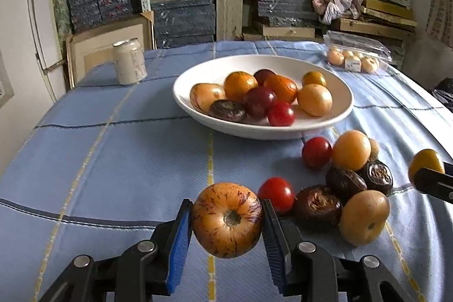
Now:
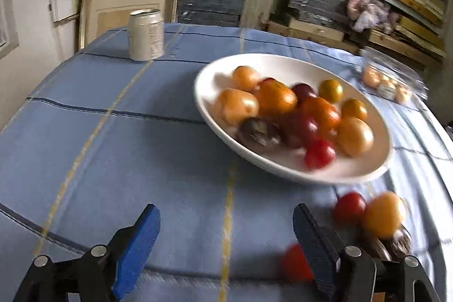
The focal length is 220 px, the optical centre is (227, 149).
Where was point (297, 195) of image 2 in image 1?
[270, 152]
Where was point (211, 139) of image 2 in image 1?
[192, 126]
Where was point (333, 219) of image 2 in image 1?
[306, 165]
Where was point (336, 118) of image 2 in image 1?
[294, 87]
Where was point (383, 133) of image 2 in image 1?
[345, 92]
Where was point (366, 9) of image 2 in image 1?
[331, 0]
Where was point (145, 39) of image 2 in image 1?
[129, 64]
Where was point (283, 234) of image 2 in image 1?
[258, 181]
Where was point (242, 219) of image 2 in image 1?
[222, 174]
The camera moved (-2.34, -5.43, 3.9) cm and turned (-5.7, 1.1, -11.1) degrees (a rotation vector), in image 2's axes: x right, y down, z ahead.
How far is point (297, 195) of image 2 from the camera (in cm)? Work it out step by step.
In image 1: (270, 152)
Lens distortion: small
Corrected for the turn = (270, 152) rotated by (5.7, -1.1, 11.1) degrees = (266, 138)
Disparity in y = 138 - 195 = -57 px
Pixels from centre = 138 - 149 = -11 px
Depth = (focal length × move down - pixels from centre × move ahead) / disparity = (220 × (-5.43) - (-11) × 3.9) / (-57) = (-1194.6 - (-42.9)) / (-57) = -1151.7 / (-57) = 20.2 cm
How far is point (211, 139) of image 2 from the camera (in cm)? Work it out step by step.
In image 1: (192, 126)
Lens distortion: small
Corrected for the turn = (192, 126) rotated by (5.7, -1.1, 11.1) degrees = (194, 97)
Disparity in y = 97 - 139 = -42 px
Pixels from centre = 97 - 149 = -52 px
Depth = (focal length × move down - pixels from centre × move ahead) / disparity = (220 × (-5.43) - (-52) × 3.9) / (-42) = (-1194.6 - (-202.8)) / (-42) = -991.8 / (-42) = 23.6 cm
